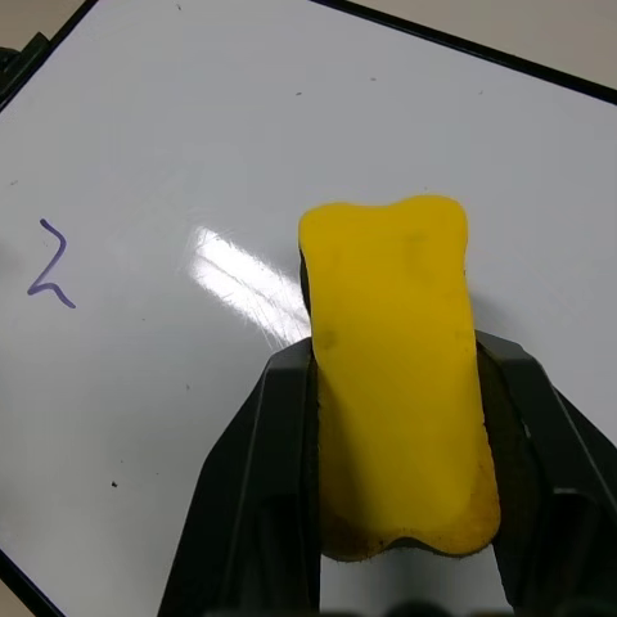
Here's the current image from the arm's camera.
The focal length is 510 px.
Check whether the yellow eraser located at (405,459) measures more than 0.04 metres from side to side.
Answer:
nope
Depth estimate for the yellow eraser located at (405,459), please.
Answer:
3 inches
